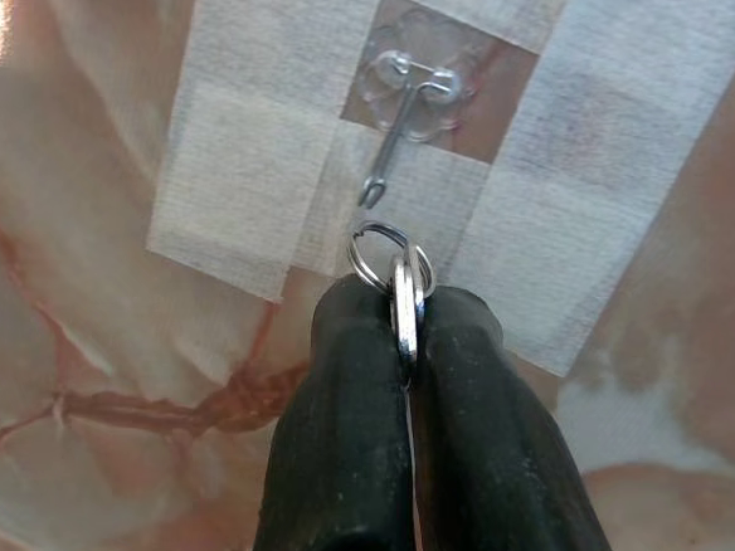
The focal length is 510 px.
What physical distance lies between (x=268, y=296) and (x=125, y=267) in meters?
0.035

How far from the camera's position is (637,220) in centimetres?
10.1

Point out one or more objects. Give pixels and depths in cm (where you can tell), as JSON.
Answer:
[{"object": "key ring", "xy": [390, 262]}, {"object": "small metal hook", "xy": [398, 136], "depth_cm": 9.9}]

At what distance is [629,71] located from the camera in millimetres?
91

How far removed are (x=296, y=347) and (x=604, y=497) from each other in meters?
0.088

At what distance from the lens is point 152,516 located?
0.497 ft

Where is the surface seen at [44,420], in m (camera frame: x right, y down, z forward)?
(-0.091, 0.041, 0.141)

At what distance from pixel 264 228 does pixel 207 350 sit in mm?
37

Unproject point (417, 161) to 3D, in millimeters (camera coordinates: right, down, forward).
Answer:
(10, -23, 100)

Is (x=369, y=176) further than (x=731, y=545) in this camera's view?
No

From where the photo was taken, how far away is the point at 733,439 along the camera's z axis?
0.120 metres

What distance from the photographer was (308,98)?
0.098 meters

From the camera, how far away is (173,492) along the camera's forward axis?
0.147 metres

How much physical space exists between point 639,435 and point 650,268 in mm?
44

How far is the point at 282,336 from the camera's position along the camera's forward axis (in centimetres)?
12.1

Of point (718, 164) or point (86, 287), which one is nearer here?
point (718, 164)

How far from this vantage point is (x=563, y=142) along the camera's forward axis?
9.7cm
